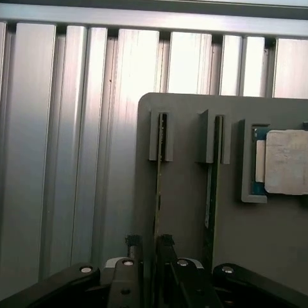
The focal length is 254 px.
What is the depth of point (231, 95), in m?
0.189
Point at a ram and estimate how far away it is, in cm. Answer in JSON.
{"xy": [156, 191], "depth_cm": 16.3}
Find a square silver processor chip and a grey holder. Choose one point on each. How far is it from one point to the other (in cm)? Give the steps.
Square silver processor chip: pixel (292, 161), depth: about 16.7 cm
Grey holder: pixel (184, 218), depth: about 18.3 cm
Offset across the image: about 8.1 cm
Depth offset = 18.3 - 16.7 = 1.6 cm
Straight-line distance = sqrt(offset across the image^2 + depth offset^2) = sqrt(8.1^2 + 1.6^2) = 8.3 cm
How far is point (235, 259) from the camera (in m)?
0.181
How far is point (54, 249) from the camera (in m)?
0.192
